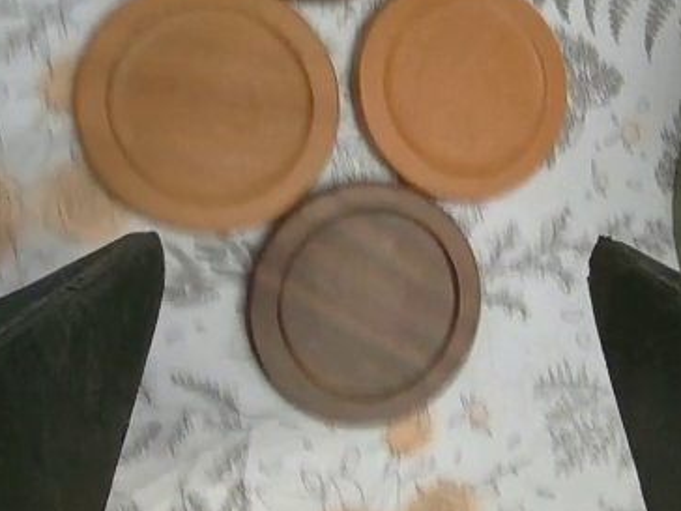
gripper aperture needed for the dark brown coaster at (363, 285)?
around 8.8 centimeters

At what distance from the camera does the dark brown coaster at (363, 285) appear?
around 27.0 centimeters

